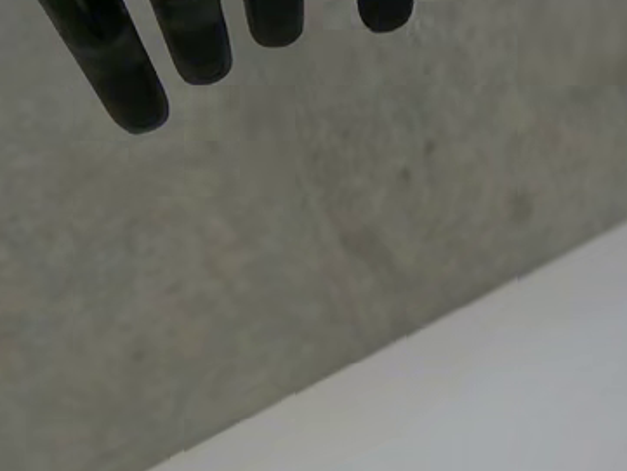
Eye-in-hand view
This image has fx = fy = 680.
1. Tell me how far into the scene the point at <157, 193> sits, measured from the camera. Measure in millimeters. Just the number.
642
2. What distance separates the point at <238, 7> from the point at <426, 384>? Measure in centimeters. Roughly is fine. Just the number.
38
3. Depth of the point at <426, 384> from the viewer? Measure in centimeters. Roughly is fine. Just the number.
56
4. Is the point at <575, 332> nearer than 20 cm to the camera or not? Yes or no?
No
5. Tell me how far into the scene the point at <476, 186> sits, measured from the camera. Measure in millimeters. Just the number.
714
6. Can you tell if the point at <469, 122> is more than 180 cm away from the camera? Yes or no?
No
